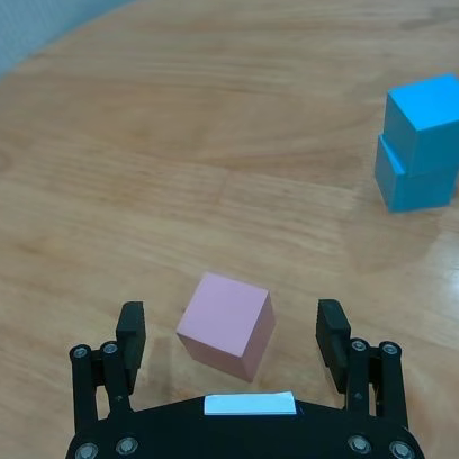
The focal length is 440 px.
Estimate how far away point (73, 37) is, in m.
0.448
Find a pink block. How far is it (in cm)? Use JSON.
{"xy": [226, 324], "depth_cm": 17.6}
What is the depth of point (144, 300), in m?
0.227
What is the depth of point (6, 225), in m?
0.287
